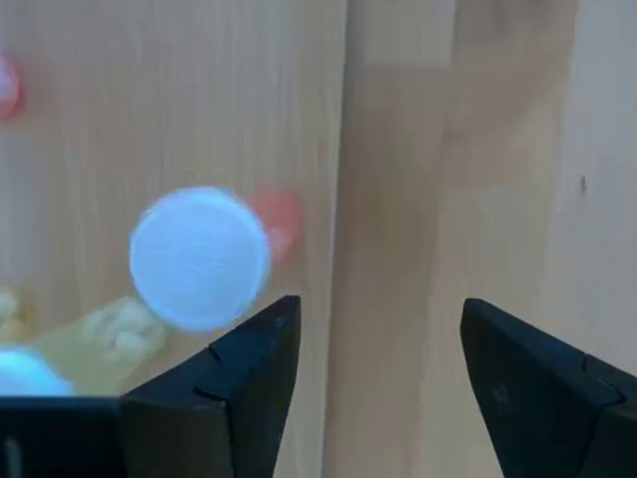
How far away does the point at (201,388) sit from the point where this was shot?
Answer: 6.2 centimeters
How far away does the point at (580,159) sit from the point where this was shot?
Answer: 16.3 centimeters
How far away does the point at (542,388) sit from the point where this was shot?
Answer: 6.7 centimeters
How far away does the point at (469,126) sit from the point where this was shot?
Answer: 16.6 centimeters
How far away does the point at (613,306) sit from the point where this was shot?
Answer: 16.7 centimeters
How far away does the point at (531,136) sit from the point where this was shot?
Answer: 16.4 centimeters
